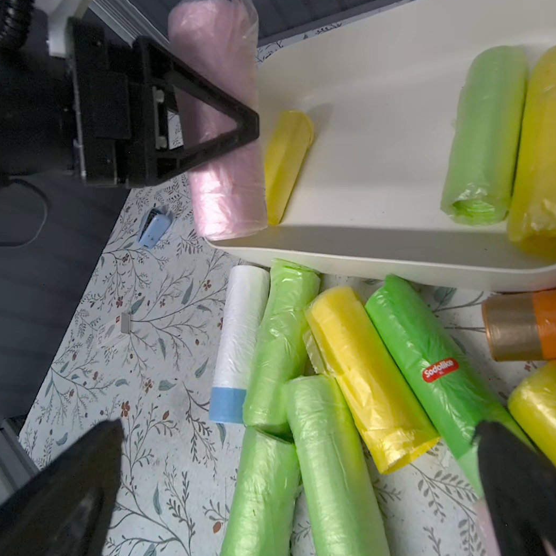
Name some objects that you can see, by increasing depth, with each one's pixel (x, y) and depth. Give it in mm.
1. green plastic bag roll: [453, 397]; 237 mm
2. yellow plastic bag roll: [394, 428]; 245 mm
3. green plastic bag roll: [478, 186]; 273 mm
4. green plastic bag roll: [281, 357]; 319 mm
5. white plastic bag roll: [248, 286]; 375 mm

